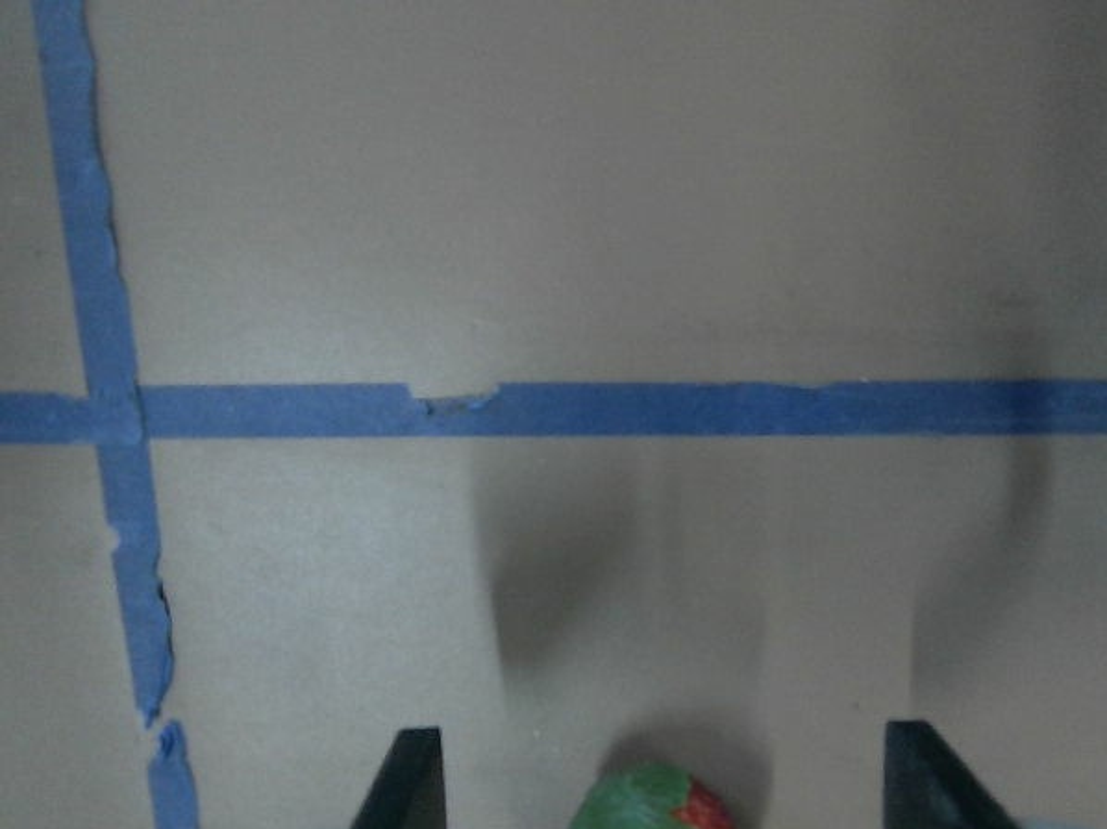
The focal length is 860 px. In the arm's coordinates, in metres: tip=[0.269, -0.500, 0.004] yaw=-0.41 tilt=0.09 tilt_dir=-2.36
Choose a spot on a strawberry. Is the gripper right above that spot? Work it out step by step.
Strawberry: at (652, 828)
Spot straight below the gripper: (658, 727)
Offset right in the picture ≈ -0.002 m
Offset up in the picture ≈ -0.007 m
Picture right, in the arm's axes = (cos(yaw), sin(yaw)) = (cos(-0.41), sin(-0.41)) = (0.917, -0.399)
Picture up, in the arm's axes = (-sin(yaw), cos(yaw)) = (0.399, 0.917)
Move = offset right * picture right + offset up * picture up = -0.002 * (0.917, -0.399) + (-0.007) * (0.399, 0.917) = (-0.005, -0.006) m
Goal = tip + move = (0.269, -0.500) + (-0.005, -0.006) = (0.264, -0.506) m
Distance to move = sqrt((-0.005)^2 + (-0.006)^2) = 0.008 m
Lined up (within 0.02 m)? 0.008 < 0.02, so yes
